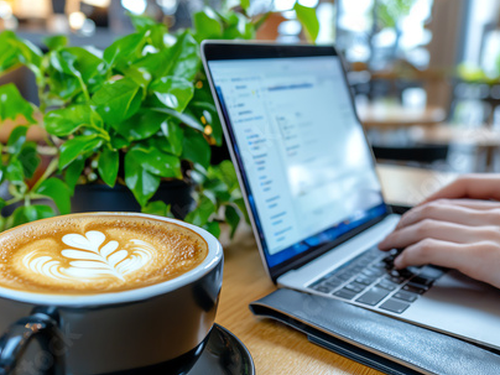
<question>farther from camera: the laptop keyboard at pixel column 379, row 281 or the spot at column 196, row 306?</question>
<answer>The laptop keyboard at pixel column 379, row 281.</answer>
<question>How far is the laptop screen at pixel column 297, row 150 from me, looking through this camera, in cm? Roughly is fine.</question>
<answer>58 centimeters.</answer>
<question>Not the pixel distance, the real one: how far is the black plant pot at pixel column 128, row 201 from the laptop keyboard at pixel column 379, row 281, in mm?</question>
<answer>218 millimeters.</answer>
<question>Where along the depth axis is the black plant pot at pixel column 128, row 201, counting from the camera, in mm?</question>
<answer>553 millimeters.</answer>
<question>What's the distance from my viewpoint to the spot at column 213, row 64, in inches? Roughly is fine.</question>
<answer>21 inches.</answer>
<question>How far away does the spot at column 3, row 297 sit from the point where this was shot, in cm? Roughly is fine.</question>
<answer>34 centimeters.</answer>
